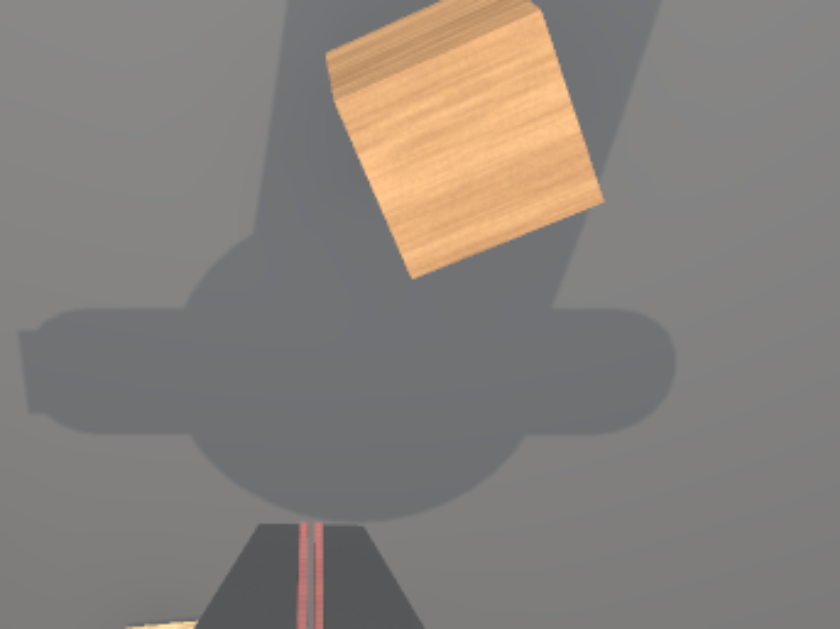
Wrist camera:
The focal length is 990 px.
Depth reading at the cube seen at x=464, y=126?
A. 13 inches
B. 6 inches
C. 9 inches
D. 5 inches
B. 6 inches
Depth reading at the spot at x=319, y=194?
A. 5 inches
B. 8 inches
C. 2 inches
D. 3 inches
B. 8 inches
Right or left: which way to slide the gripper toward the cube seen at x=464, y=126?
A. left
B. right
B. right
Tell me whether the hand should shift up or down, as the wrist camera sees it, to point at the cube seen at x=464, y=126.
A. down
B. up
B. up
